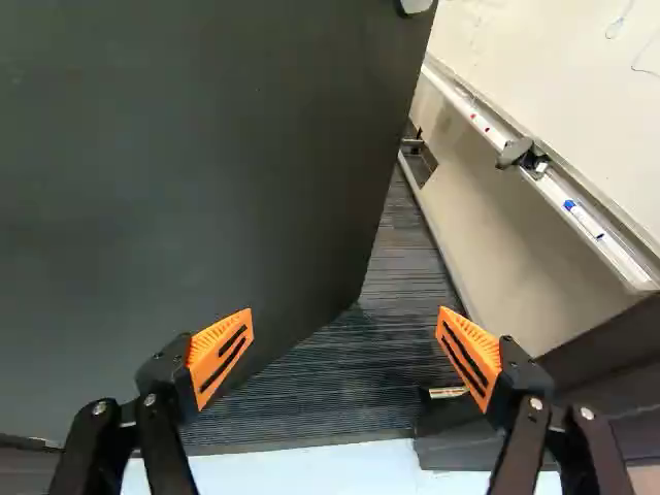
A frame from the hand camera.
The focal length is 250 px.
Looking through the camera, the marker at column 586, row 220 is about 54.5 cm away.
Looking through the camera, the surface at column 520, row 471 is about 7.8 cm away.
Looking through the camera, the surface at column 310, row 427 is about 81.0 cm away.
Looking through the camera, the whiteboard at column 557, row 52 is about 62.7 cm away.
Looking through the camera, the surface at column 613, row 127 is about 51.4 cm away.
